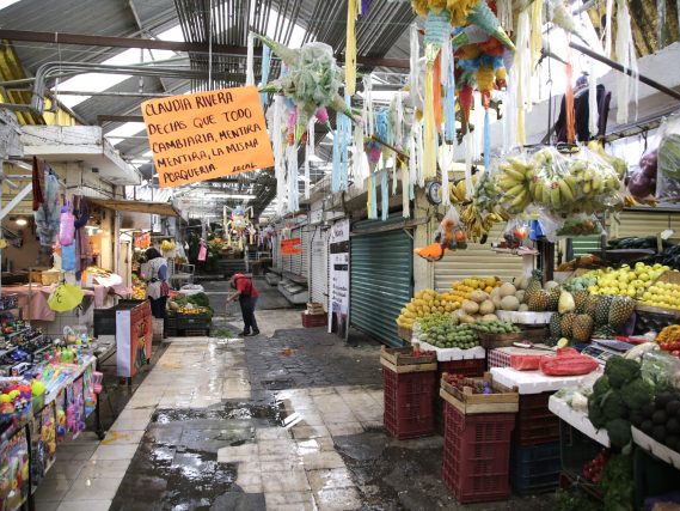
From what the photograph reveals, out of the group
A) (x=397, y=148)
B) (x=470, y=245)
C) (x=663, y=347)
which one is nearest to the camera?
(x=663, y=347)

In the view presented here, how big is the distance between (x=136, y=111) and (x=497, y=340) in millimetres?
12240

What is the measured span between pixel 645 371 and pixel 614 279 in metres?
3.04

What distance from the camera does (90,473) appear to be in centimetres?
489

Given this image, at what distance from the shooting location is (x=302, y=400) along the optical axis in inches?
291

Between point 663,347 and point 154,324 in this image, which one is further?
point 154,324

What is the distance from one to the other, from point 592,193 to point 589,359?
1460 mm

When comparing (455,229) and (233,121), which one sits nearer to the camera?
(233,121)

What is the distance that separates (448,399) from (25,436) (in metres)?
3.45

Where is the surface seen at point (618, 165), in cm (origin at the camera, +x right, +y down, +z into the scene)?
(246, -79, 427)

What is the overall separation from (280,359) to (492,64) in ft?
27.0

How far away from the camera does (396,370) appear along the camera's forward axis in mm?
5590

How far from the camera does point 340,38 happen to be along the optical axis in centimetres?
680

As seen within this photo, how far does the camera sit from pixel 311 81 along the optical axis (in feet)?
14.2

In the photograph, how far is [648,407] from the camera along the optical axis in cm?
265

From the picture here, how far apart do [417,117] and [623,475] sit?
3.37 meters

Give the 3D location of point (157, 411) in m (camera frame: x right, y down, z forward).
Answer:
(-2.58, 2.19, 6.84)

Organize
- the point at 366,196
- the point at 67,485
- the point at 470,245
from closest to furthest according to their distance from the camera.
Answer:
the point at 67,485, the point at 470,245, the point at 366,196

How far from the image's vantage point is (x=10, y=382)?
13.1 feet

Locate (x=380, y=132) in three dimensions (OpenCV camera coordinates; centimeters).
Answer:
(50, -152, 600)

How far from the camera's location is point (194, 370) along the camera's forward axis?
9314 mm

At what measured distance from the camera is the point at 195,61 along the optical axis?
8.00m
